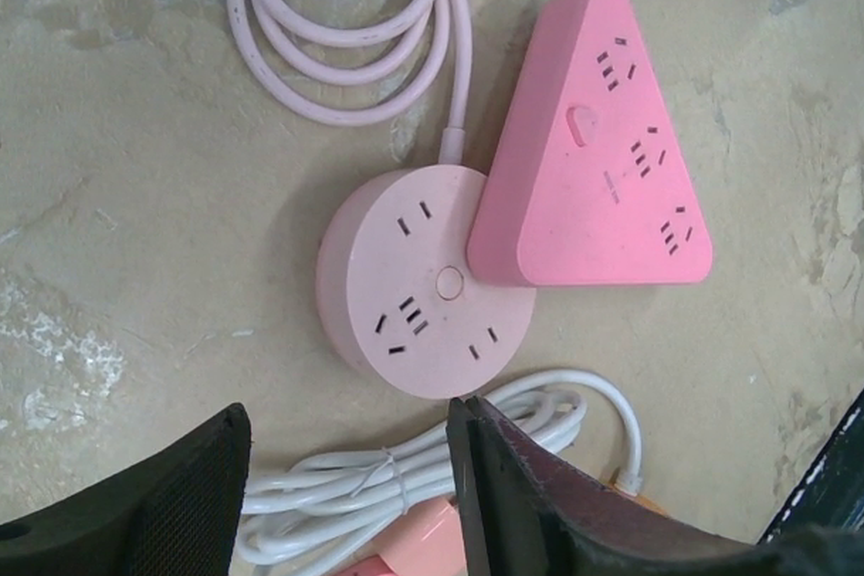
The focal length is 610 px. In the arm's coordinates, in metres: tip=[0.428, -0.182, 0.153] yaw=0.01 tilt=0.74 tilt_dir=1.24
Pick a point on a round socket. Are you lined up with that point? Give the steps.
Round socket: at (426, 281)
Going straight down, the gripper lands at: (284, 317)
Error right in the image ≈ 0.054 m
Error up in the image ≈ 0.019 m
Image right, in the arm's axes = (cos(yaw), sin(yaw)) = (cos(0.01), sin(0.01)) = (1.000, 0.010)
Image up, in the arm's axes = (-sin(yaw), cos(yaw)) = (-0.010, 1.000)
Move = error right × image right + error up × image up = 0.054 × (1.000, 0.010) + 0.019 × (-0.010, 1.000) = (0.054, 0.020) m
Target = tip + move = (0.428, -0.182) + (0.054, 0.020) = (0.482, -0.162) m
Length of the move = √(0.054² + 0.020²) = 0.058 m
Lined up (within 0.02 m)? 0.058 ≥ 0.02, so no
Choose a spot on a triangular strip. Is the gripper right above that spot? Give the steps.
Triangular strip: at (597, 146)
Going straight down, the gripper lands at: (284, 317)
Error right in the image ≈ 0.126 m
Error up in the image ≈ 0.076 m
Image right, in the arm's axes = (cos(yaw), sin(yaw)) = (cos(0.01), sin(0.01)) = (1.000, 0.010)
Image up, in the arm's axes = (-sin(yaw), cos(yaw)) = (-0.010, 1.000)
Move = error right × image right + error up × image up = 0.126 × (1.000, 0.010) + 0.076 × (-0.010, 1.000) = (0.125, 0.077) m
Target = tip + move = (0.428, -0.182) + (0.125, 0.077) = (0.553, -0.105) m
Length of the move = √(0.125² + 0.077²) = 0.147 m
Lined up (within 0.02 m)? 0.147 ≥ 0.02, so no
